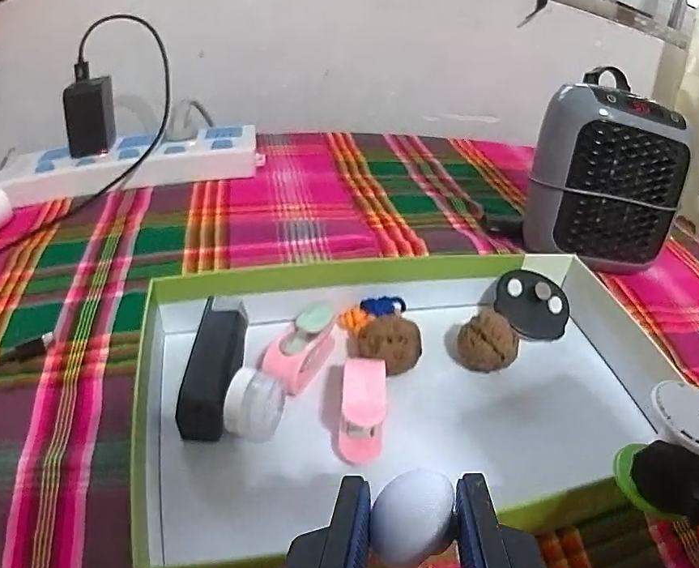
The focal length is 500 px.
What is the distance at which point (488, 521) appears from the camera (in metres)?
0.088

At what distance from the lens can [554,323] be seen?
26.2 cm

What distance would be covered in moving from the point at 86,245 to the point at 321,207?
178mm

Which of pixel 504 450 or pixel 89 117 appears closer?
pixel 504 450

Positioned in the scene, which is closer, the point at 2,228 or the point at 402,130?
the point at 2,228

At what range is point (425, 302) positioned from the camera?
0.272 meters

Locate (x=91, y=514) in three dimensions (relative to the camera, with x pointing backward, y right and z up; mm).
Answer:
(-162, -105, -85)

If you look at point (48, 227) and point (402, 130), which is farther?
point (402, 130)

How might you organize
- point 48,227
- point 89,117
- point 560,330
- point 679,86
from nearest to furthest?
1. point 560,330
2. point 48,227
3. point 89,117
4. point 679,86

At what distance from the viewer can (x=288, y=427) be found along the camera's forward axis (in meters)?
0.204

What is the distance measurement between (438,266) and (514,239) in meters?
0.130

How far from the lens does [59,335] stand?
9.60 inches

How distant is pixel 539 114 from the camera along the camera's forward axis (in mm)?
622

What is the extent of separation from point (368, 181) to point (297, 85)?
8.18 inches

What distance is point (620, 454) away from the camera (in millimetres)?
127

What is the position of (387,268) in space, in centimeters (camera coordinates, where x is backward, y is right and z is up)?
(-25.5, 1.9, 0.8)

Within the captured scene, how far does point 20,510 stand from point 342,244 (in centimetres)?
24.6

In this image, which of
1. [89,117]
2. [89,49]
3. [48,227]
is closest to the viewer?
[48,227]

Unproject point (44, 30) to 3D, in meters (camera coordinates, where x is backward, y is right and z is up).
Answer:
(-0.439, -0.353, 0.302)

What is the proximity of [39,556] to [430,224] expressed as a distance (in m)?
0.325

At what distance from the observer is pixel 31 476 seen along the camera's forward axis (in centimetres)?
17.1

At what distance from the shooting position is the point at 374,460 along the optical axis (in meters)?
0.194

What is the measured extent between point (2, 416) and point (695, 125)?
2.745ft
